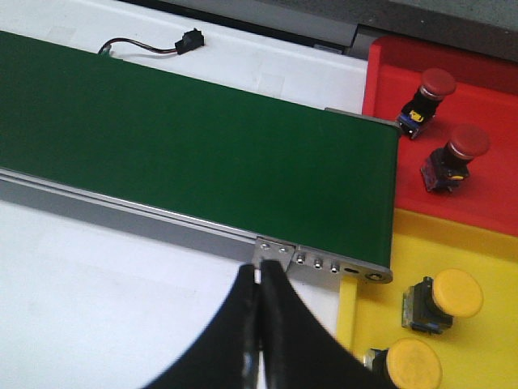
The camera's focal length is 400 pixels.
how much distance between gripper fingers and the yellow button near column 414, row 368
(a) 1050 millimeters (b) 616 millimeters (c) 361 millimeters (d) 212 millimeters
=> d
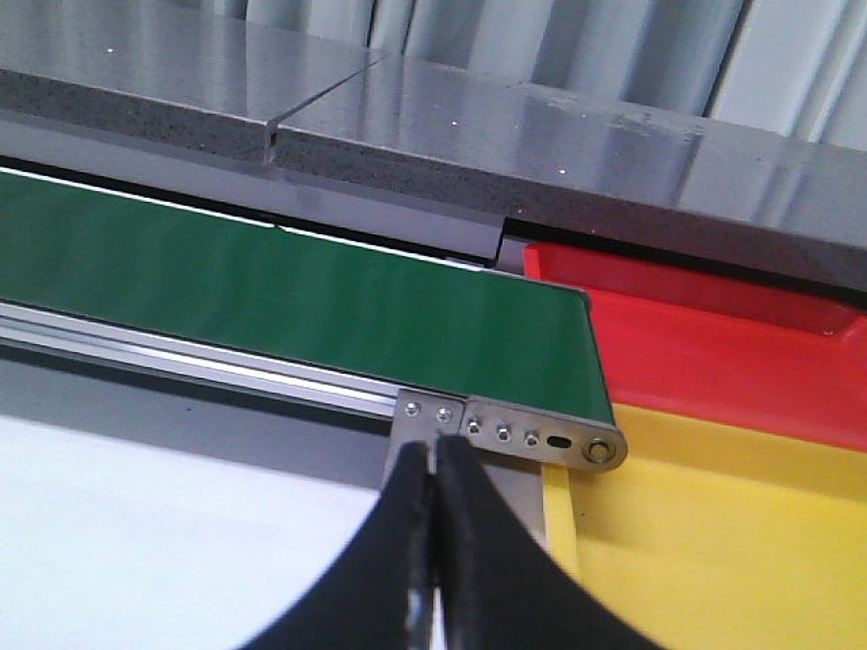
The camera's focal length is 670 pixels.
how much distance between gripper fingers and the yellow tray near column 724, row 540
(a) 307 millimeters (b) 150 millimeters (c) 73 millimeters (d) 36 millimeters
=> a
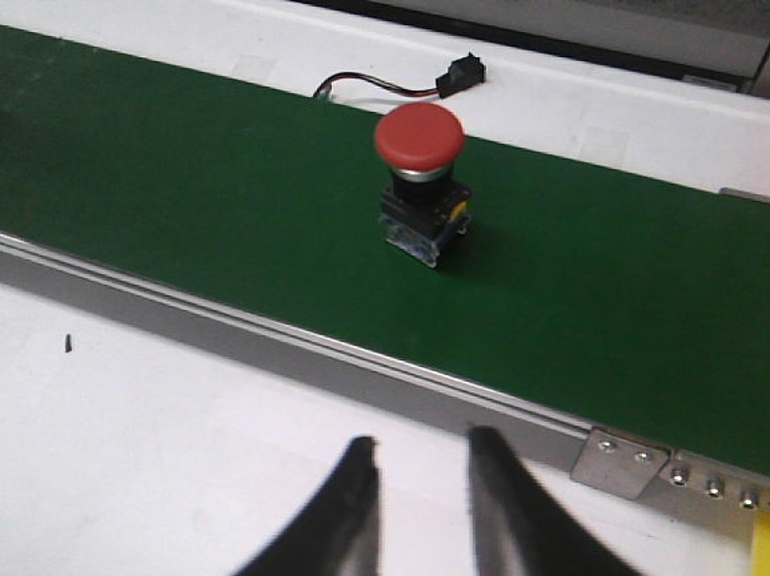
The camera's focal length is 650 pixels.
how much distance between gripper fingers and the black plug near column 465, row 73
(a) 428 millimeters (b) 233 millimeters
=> a
